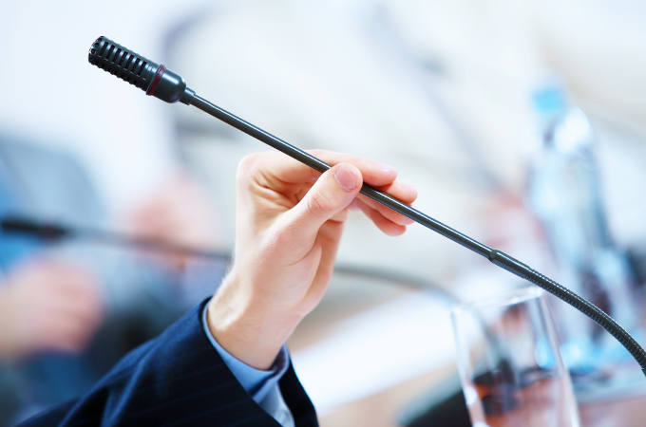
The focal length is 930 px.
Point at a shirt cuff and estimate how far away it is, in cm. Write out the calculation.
Position in the image: (248, 372)
Endpoints: (202, 325), (275, 386)
Apparent size = sqrt((275 - 202)^2 + (386 - 325)^2) = 95 px
Actual size ≈ 6.3 cm
Distance = focal length * actual size / apparent size = 930 * 6.3 / 95 = 61.7 cm
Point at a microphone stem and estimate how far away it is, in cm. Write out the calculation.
Position in the image: (325, 166)
Endpoints: (188, 101), (490, 251)
Apparent size = sqrt((490 - 188)^2 + (251 - 101)^2) = 337 px
Actual size ≈ 18.0 cm
Distance = focal length * actual size / apparent size = 930 * 18.0 / 337 = 49.7 cm
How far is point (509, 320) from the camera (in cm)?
56.8
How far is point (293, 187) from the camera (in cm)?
60.3
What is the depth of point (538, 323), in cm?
56.6
